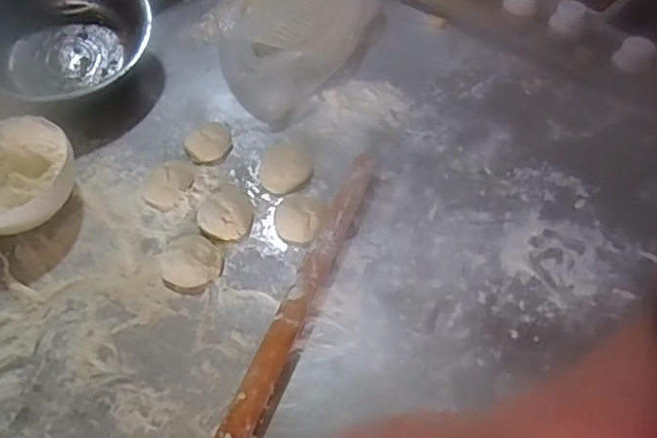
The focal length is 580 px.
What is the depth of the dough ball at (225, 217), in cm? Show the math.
Endpoints: (196, 213), (254, 213)
Actual size ≈ 7.3 cm
Size in the image = 254 - 196 = 58 px
Distance = focal length · actual size / size in the image = 580 · 7.3 / 58 = 73.0 cm
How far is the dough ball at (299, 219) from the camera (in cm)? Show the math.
Endpoints: (299, 193), (299, 245)
Actual size ≈ 6.5 cm
Size in the image = 245 - 193 = 52 px
Distance = focal length · actual size / size in the image = 580 · 6.5 / 52 = 72.5 cm
